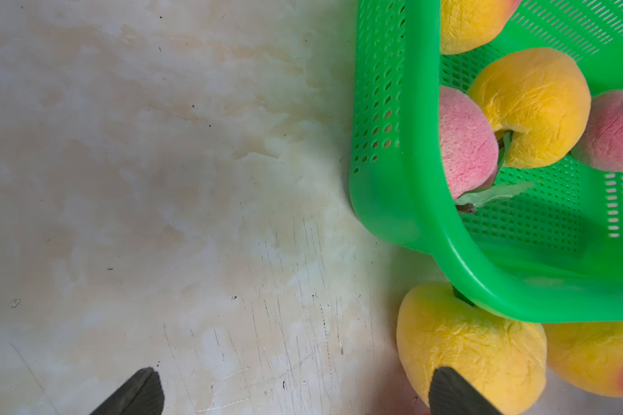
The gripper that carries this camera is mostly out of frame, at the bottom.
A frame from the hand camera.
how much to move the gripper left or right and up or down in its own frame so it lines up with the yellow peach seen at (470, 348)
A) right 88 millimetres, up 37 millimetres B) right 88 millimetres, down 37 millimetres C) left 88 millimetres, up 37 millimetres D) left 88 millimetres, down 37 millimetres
B
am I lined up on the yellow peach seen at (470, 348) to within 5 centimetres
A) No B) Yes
A
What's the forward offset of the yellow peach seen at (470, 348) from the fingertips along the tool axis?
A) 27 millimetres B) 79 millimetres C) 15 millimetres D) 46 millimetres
D
